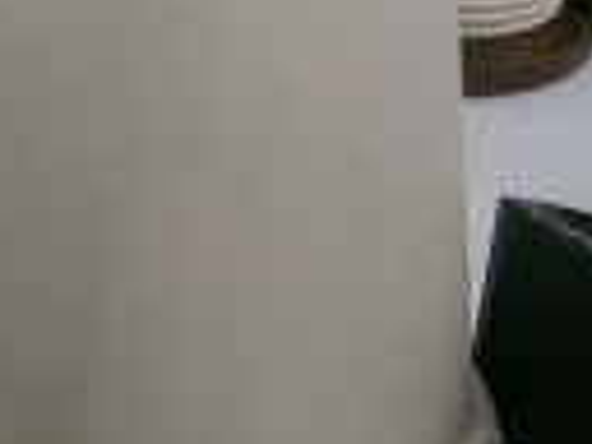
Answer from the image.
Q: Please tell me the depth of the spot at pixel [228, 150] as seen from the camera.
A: 7.7 cm
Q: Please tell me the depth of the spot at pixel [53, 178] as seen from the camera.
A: 7.7 cm
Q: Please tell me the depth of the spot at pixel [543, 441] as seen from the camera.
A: 10.7 cm
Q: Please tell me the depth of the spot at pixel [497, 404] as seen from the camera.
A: 11.7 cm
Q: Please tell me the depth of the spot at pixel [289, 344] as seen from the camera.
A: 9.8 cm
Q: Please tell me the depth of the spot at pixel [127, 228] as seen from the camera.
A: 7.7 cm
